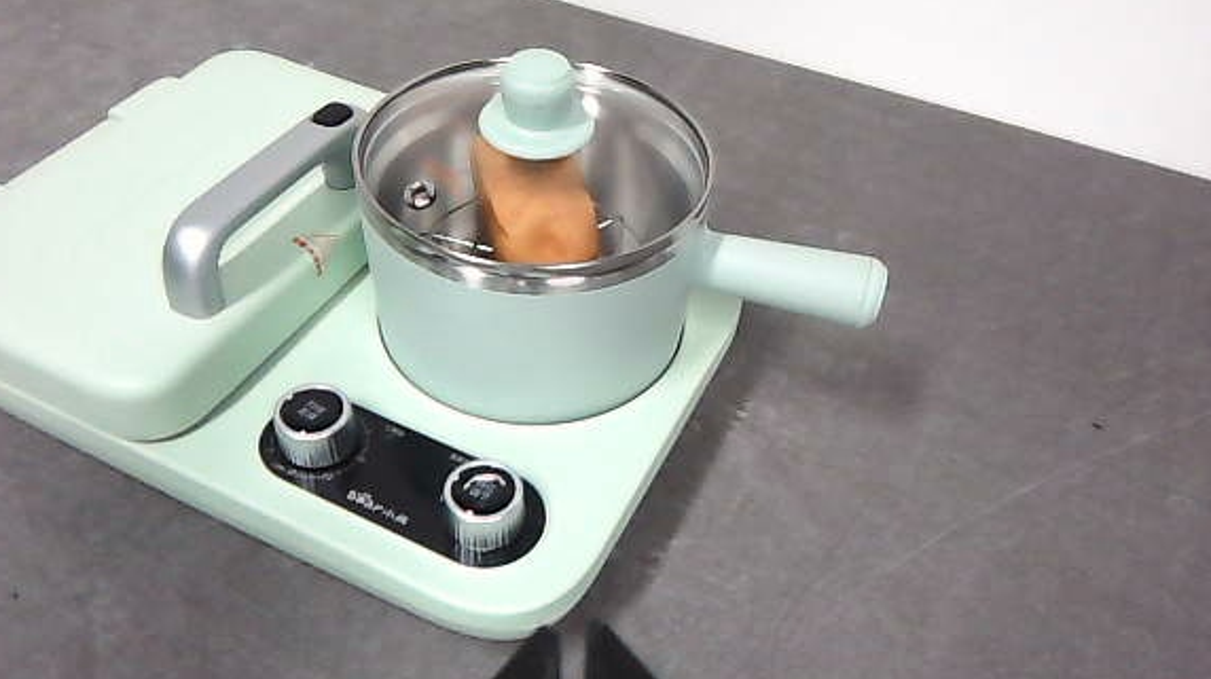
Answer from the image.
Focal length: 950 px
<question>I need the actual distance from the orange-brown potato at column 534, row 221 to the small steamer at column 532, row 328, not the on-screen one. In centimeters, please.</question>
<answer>5.7 centimeters</answer>
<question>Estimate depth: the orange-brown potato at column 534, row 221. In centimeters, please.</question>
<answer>41.5 centimeters</answer>
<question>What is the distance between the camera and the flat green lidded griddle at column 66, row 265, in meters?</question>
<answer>0.438 meters</answer>
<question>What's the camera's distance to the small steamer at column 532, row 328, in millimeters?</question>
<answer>388 millimeters</answer>
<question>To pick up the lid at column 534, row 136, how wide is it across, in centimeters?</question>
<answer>10.0 centimeters</answer>
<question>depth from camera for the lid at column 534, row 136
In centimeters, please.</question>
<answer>39.6 centimeters</answer>
